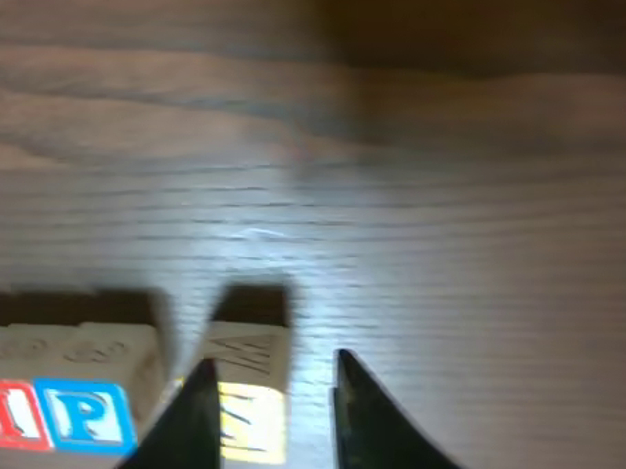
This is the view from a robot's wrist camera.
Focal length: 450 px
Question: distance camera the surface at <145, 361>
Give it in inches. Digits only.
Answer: 5.7

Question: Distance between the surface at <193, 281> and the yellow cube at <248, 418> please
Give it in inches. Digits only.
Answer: 1.9

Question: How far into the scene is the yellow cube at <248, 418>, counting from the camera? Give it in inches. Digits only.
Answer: 5.1

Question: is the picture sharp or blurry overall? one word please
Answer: blurry

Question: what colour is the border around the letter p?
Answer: the border around the p is blue.

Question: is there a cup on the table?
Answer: no, there's no cup

